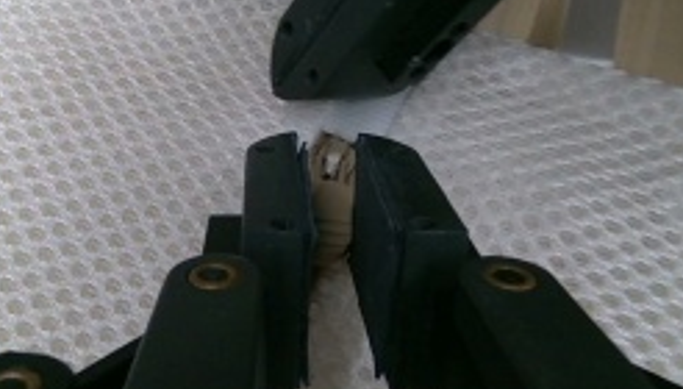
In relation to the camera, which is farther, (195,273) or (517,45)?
(517,45)

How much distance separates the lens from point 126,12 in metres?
0.129

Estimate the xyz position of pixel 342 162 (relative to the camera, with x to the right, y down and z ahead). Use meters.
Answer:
(0.000, -0.005, 0.103)

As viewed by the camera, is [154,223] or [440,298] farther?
[154,223]

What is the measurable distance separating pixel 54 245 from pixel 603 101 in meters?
0.118

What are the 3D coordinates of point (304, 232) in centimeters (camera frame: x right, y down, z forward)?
(-0.5, 0.5, 7.3)

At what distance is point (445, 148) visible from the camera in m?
0.127

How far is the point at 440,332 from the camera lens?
7.8cm

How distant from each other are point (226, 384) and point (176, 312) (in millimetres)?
12

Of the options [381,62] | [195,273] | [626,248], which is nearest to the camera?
[195,273]

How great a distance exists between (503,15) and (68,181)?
0.335 feet

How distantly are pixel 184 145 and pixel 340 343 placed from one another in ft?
0.164

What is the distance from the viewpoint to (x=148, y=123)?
12.0 centimetres

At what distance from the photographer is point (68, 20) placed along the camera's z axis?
12.6cm

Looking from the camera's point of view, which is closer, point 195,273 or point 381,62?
point 195,273

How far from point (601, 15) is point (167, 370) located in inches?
5.17

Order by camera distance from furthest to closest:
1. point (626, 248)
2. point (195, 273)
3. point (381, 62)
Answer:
point (626, 248)
point (381, 62)
point (195, 273)

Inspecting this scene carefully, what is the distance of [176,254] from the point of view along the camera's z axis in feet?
0.374

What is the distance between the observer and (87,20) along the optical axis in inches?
4.98

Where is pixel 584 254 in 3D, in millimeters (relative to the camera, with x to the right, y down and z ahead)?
(47, 12, 121)

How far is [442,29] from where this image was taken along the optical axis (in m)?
0.094

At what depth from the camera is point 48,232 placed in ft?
0.361
